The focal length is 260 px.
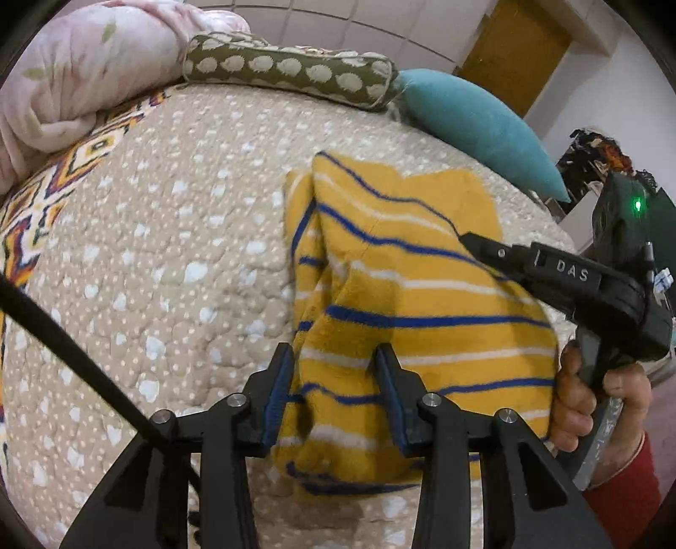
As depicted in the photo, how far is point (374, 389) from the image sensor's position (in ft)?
0.350

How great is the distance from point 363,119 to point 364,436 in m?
0.429

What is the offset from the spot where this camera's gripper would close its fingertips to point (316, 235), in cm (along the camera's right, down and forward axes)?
(-1.2, -6.4, 2.9)

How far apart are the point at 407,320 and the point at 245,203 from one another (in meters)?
0.162

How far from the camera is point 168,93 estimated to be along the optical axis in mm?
315

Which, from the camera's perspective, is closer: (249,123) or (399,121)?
(249,123)

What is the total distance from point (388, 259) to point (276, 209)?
12.2cm

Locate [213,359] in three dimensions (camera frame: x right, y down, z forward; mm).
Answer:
(-70, 43, 132)

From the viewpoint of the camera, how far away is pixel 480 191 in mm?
252

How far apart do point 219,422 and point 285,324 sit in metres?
0.096

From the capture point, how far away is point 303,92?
1.244 feet

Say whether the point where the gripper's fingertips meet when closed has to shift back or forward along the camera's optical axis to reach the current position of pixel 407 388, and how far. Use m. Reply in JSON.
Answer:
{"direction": "back", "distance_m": 0.047}

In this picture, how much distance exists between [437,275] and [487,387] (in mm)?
72

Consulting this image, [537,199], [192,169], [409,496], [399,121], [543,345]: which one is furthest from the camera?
[537,199]

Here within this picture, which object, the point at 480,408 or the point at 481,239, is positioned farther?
the point at 481,239

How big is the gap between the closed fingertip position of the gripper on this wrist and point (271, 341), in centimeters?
4.2

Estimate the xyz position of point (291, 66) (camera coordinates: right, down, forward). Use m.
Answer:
(-0.076, -0.368, 0.322)

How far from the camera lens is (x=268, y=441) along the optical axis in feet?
0.209

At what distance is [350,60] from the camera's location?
0.320m

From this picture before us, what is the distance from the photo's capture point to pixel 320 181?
0.161m

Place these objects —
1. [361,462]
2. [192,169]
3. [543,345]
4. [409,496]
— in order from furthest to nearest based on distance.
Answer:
[192,169], [543,345], [409,496], [361,462]

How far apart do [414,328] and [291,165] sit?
21.3cm

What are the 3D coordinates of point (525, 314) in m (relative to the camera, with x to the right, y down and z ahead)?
(0.131, 0.022, 0.144)

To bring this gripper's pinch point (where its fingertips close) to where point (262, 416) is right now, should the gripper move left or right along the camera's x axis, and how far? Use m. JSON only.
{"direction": "left", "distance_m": 0.022}

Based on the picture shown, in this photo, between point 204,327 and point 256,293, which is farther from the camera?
point 256,293

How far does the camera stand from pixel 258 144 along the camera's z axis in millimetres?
259

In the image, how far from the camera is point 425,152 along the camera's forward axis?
363 millimetres
